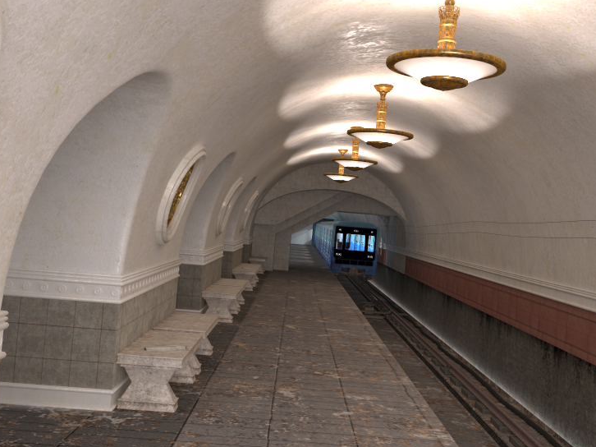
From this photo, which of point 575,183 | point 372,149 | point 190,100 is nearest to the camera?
point 190,100

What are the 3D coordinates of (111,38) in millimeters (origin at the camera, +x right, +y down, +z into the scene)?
(-1023, -1015, 3981)

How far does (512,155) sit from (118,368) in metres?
6.96

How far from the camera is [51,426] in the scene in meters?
6.15

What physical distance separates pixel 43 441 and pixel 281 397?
2674 mm

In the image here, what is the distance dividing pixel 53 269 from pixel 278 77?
11.2ft

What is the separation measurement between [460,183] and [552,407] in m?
5.61

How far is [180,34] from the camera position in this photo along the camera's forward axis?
4.90 m

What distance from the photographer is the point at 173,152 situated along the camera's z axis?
7.29 meters

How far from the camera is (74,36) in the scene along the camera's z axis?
11.7 feet

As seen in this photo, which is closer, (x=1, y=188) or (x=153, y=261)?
(x=1, y=188)

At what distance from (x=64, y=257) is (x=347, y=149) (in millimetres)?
14396

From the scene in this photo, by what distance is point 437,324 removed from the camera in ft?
66.2

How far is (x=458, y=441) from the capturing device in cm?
1066

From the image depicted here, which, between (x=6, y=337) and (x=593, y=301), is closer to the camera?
(x=6, y=337)

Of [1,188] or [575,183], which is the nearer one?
[1,188]

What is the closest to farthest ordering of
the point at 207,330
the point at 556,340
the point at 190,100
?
the point at 190,100
the point at 207,330
the point at 556,340

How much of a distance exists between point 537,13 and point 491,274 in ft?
29.2

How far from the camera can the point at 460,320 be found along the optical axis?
57.5 ft

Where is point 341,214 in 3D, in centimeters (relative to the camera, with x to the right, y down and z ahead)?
(347, -75, 5742)

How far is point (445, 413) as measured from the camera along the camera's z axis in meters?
12.2

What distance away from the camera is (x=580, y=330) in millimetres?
10009

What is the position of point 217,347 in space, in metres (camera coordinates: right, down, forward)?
(-1.13, 1.74, 10.40)
